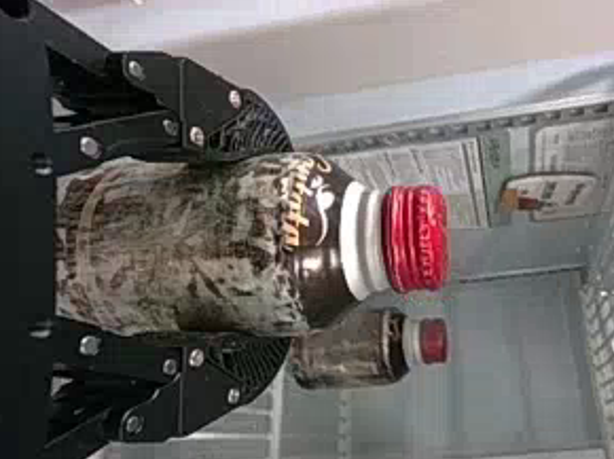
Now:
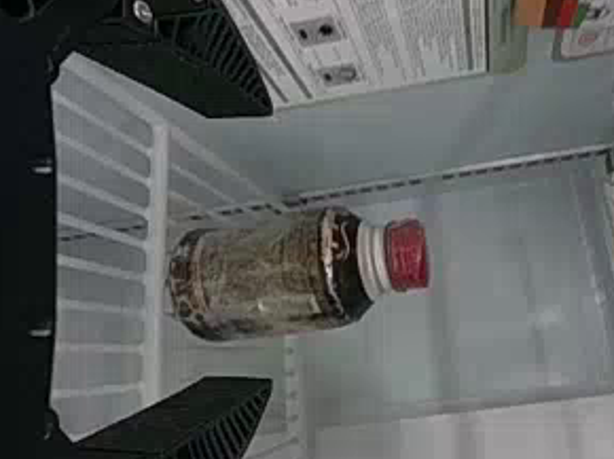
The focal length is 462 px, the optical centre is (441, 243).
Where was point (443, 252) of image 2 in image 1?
[460, 335]
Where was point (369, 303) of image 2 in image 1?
[407, 370]
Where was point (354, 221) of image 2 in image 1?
[402, 317]
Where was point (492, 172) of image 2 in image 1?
[497, 279]
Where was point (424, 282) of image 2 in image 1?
[444, 359]
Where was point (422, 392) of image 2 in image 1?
[439, 441]
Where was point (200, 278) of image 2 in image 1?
[307, 348]
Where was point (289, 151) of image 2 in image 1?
hidden
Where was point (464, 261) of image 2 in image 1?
[475, 342]
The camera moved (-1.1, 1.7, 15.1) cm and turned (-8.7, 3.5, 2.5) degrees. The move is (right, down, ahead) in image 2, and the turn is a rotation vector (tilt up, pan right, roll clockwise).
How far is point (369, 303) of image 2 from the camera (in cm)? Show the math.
Match in image 1: (407, 370)
Lens distortion: small
With the camera's turn undone = (407, 370) rotated by (8.7, -3.5, -2.5) degrees = (384, 299)
Disparity in x = 384 - 369 = 15 px
Pixels from centre = 384 - 441 = -57 px
Depth = (focal length * move right - pixels from centre * move ahead) / disparity = (462 * (-1.1) - (-57) * 15.1) / 15 = (-508.2 - (-860.7)) / 15 = 352.5 / 15 = 23.5 cm
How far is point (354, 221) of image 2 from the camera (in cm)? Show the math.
Match in image 1: (402, 317)
Lens distortion: small
With the camera's turn undone = (402, 317) rotated by (8.7, -3.5, -2.5) degrees = (376, 249)
Disparity in y = 249 - 221 = 28 px
Pixels from centre = 249 - 243 = 6 px
Depth = (focal length * move down - pixels from centre * move ahead) / disparity = (462 * 1.7 - 6 * 15.1) / 28 = (785.4 - 90.6) / 28 = 694.8 / 28 = 24.8 cm
